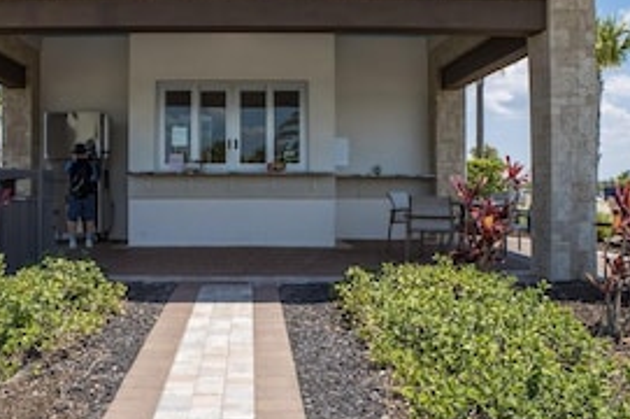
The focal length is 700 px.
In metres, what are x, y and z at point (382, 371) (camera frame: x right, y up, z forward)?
(0.39, -0.97, 4.18)

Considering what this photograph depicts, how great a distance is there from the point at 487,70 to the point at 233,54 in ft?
12.7

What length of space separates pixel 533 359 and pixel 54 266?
4191 millimetres

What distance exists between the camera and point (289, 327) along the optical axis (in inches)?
212

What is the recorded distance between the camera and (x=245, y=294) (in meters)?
6.70

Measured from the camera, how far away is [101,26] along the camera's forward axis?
25.6 ft

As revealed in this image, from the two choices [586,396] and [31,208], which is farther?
[31,208]

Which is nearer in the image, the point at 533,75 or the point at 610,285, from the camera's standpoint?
the point at 610,285

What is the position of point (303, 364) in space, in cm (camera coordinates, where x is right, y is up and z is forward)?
(-8, -98, 435)

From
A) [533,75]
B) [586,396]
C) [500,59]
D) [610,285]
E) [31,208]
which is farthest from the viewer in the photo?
[500,59]

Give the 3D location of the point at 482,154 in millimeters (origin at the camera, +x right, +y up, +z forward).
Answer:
(6342, 2005, 28146)

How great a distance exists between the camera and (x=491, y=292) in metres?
5.46

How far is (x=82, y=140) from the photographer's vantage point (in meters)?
12.1

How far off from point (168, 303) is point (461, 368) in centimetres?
318

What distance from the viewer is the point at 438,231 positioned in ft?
28.3

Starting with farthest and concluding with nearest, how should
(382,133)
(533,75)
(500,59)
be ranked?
(382,133)
(500,59)
(533,75)

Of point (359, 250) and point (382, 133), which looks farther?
point (382, 133)

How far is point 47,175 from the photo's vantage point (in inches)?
288

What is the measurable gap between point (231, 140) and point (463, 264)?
16.5 ft

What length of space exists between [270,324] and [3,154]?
29.7 feet

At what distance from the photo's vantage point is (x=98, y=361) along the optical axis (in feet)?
13.9

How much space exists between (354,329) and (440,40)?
8.23 m

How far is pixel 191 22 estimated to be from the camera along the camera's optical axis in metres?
7.88
